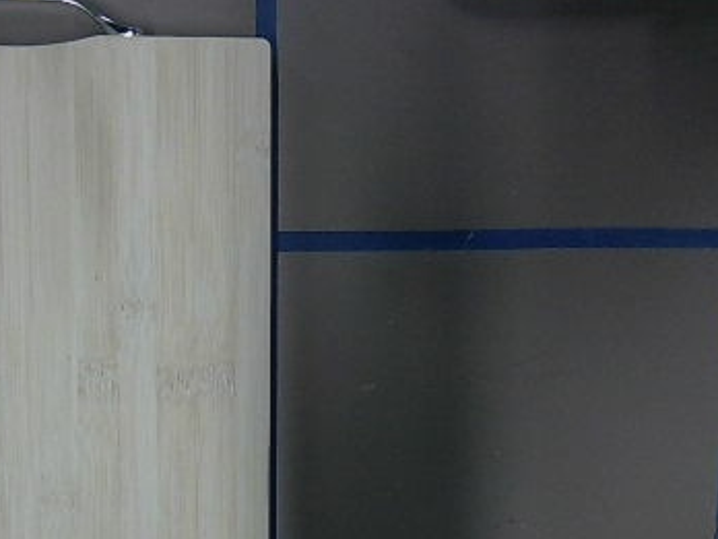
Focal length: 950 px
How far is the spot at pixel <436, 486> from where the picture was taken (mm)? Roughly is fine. The camera is separated from the spot at pixel <436, 486> by 491 millimetres.
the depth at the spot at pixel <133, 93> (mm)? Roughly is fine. The distance from the camera to the spot at pixel <133, 93> is 450 millimetres.
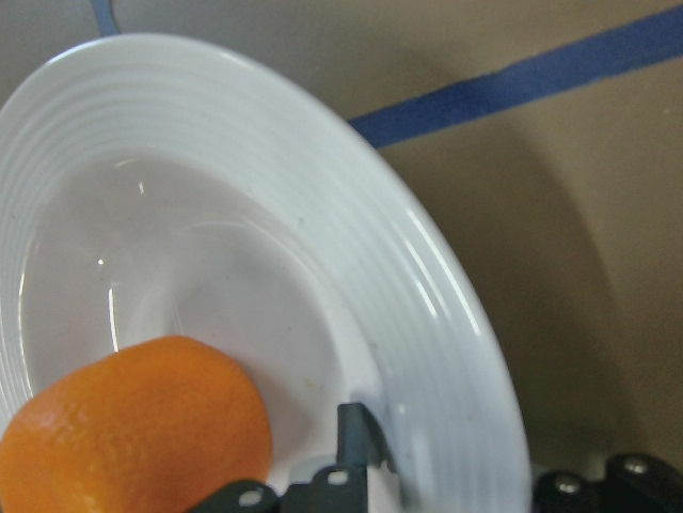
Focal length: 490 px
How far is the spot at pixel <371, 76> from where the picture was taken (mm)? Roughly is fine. The camera is separated from the spot at pixel <371, 76> by 134 millimetres.
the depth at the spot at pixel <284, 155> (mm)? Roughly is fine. The distance from the camera to the spot at pixel <284, 155> is 114 millimetres.
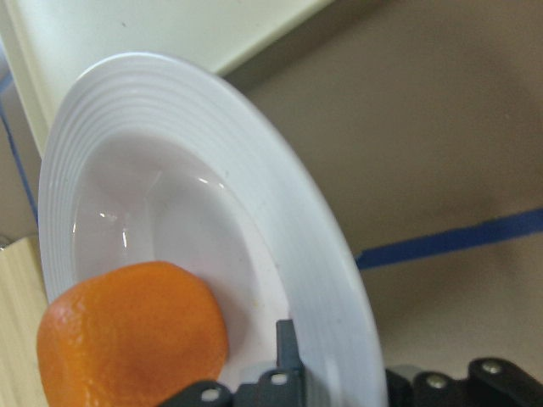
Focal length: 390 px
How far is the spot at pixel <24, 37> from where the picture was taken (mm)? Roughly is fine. The camera is separated from the spot at pixel <24, 37> by 338 millimetres.
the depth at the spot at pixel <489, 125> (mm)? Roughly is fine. The distance from the camera to the spot at pixel <489, 125> is 166 millimetres.
